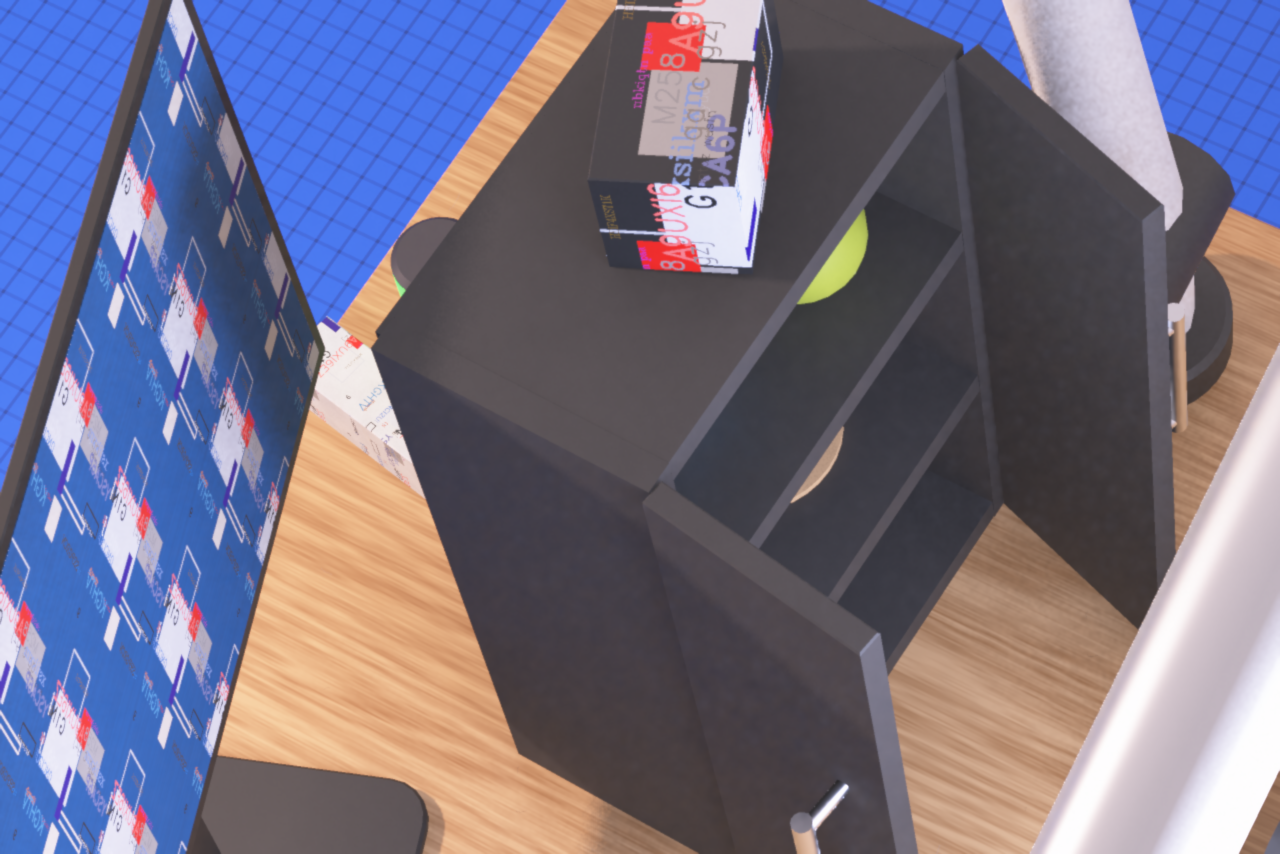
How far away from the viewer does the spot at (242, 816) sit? ~2.33 m
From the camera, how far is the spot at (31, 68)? ~3.48 m
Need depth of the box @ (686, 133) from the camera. ~1.88 m
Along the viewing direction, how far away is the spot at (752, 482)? ~2.05 m
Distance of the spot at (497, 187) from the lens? ~1.98 m
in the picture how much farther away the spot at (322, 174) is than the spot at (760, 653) ~1.46 m
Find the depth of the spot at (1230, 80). ~3.33 m
